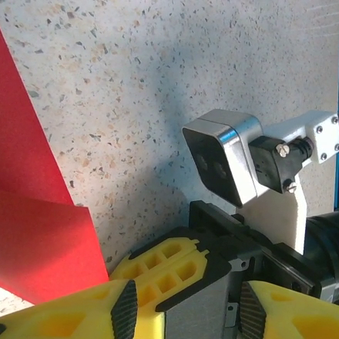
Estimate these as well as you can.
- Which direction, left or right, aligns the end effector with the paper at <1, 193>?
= left
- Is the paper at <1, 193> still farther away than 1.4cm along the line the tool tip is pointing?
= yes
